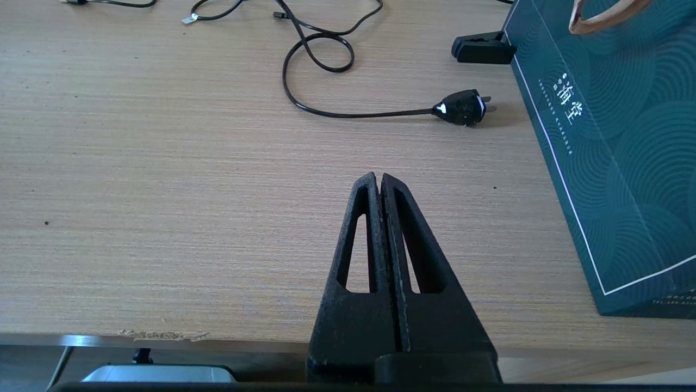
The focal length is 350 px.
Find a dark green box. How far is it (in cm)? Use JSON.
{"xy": [607, 80], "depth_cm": 23.8}
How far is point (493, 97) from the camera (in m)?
0.344
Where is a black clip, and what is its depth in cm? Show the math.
Position in the image: (482, 48)
Endpoints: (452, 47), (516, 47)
Apparent size = 516 - 452 = 64 px
Actual size ≈ 6.4 cm
Distance = focal length * actual size / apparent size = 350 * 6.4 / 64 = 35.0 cm
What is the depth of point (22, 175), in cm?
28.0
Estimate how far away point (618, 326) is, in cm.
23.3
